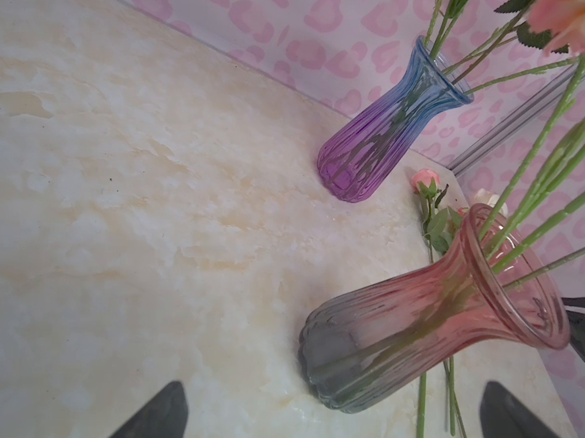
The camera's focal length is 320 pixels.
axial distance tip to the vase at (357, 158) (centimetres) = 38.7
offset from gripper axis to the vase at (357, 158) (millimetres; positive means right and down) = (44, 53)
